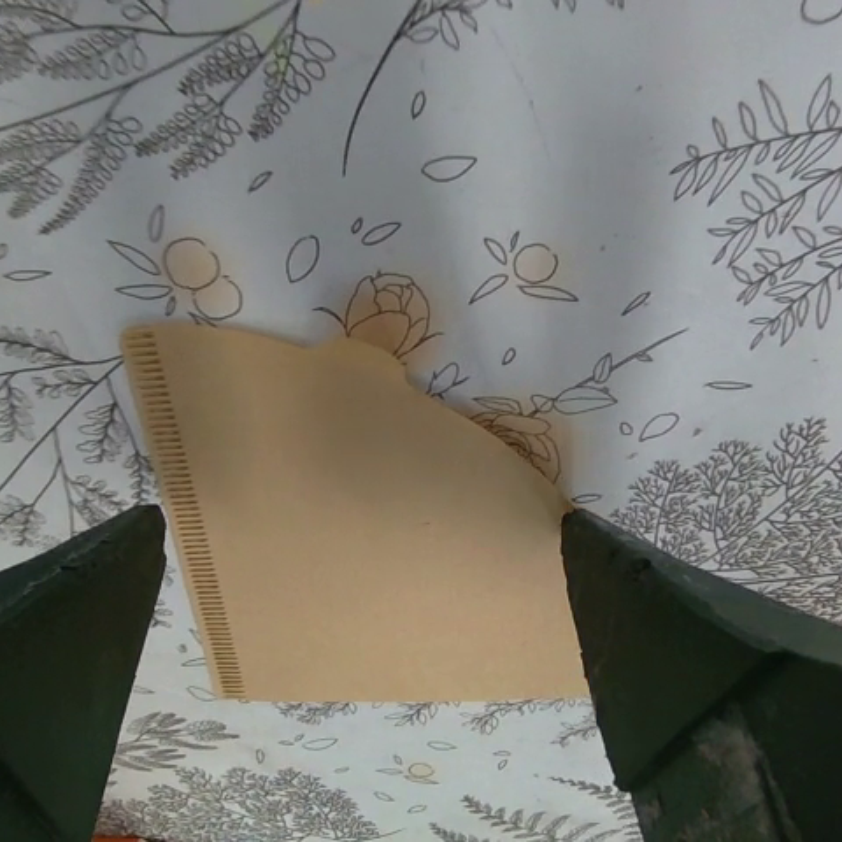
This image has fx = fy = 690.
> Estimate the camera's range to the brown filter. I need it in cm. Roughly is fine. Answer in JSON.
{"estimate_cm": 16}
